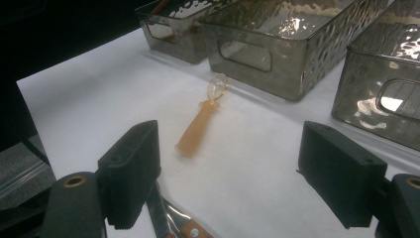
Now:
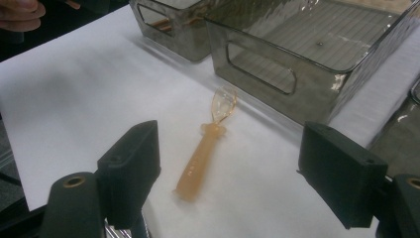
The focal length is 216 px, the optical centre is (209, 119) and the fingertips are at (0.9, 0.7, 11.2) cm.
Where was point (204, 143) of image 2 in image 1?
[201, 115]
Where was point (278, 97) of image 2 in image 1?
[261, 78]
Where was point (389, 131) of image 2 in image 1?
[342, 84]
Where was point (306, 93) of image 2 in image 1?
[281, 68]
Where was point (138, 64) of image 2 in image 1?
[145, 70]
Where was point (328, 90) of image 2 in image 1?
[296, 60]
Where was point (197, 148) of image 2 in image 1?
[195, 117]
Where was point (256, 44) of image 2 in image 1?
[240, 33]
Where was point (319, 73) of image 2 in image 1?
[287, 46]
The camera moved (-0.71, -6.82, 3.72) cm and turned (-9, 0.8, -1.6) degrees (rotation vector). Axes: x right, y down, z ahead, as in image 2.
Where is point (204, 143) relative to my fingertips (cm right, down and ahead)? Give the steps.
Same point in image 1: (201, 115)
Lens distortion: small
Corrected for the turn = (201, 115) rotated by (9, -0.8, 1.6) degrees = (198, 80)
Parallax in y = 80 - 143 = -63 px
Pixels from centre = 80 - 119 = -39 px
Depth = (focal length · move down - pixels from centre · move ahead) / parallax = (216 · (-6.82) - (-39) · 3.72) / (-63) = (-1473.12 - (-145.08)) / (-63) = -1328.04 / (-63) = 21.1 cm
Right of the camera = (x - centre x) · depth / focal length = (204 - 209) · 21.1 / 216 = -0.5 cm
Down from the camera = (y - centre y) · depth / focal length = (143 - 119) · 21.1 / 216 = 2.3 cm
From the fingertips = (right, down, depth) - fingertips = (-0.5, 2.3, 21.1) - (0.9, 0.7, 11.2) = (-1.4, 1.6, 9.9) cm
Would closing now pinch that exact spot? no
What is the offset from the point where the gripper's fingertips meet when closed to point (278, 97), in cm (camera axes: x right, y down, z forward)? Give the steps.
Same point in image 1: (261, 78)
Lens distortion: small
Corrected for the turn = (261, 78) rotated by (9, -0.8, 1.6) degrees = (262, 43)
Parallax in y = 43 - 97 = -54 px
Pixels from centre = 43 - 119 = -76 px
Depth = (focal length · move down - pixels from centre · move ahead) / parallax = (216 · (-6.82) - (-76) · 3.72) / (-54) = (-1473.12 - (-282.72)) / (-54) = -1190.4 / (-54) = 22.0 cm
Right of the camera = (x - centre x) · depth / focal length = (278 - 209) · 22.0 / 216 = 7.0 cm
Down from the camera = (y - centre y) · depth / focal length = (97 - 119) · 22.0 / 216 = -2.2 cm
From the fingertips = (right, down, depth) - fingertips = (7.0, -2.2, 22.0) - (0.9, 0.7, 11.2) = (6.1, -2.9, 10.8) cm
Would closing now pinch that exact spot? no
